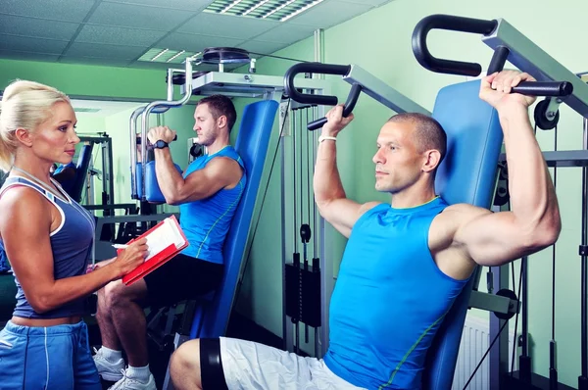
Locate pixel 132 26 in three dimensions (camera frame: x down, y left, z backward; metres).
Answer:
(-1.02, 0.98, -3.41)

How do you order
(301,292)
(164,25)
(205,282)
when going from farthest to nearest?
(164,25) → (301,292) → (205,282)

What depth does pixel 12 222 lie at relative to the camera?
1.23 metres

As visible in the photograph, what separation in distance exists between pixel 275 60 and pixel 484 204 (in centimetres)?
289

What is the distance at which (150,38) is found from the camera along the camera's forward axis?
3.72m

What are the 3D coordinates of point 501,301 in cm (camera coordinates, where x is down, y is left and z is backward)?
(29, -57, -154)

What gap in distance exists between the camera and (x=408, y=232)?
1.44 metres

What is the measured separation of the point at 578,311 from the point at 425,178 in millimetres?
966

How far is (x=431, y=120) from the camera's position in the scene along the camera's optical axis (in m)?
1.56

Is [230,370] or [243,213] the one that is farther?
[243,213]

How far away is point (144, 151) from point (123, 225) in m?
2.53

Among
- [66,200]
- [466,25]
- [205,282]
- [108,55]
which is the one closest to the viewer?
[466,25]

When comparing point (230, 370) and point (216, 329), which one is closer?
point (230, 370)

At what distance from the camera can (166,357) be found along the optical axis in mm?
3396

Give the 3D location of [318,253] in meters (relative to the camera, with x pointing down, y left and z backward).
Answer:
(0.38, -0.16, -3.65)

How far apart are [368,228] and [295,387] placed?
476 millimetres

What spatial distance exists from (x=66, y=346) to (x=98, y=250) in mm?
2140

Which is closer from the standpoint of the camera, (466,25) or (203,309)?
(466,25)

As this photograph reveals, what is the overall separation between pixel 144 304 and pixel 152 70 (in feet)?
9.90

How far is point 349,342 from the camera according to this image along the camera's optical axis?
1.50 meters

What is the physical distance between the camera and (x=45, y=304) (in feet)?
4.20

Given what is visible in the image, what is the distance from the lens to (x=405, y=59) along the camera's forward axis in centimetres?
278

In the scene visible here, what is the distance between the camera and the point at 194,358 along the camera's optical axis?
159 cm
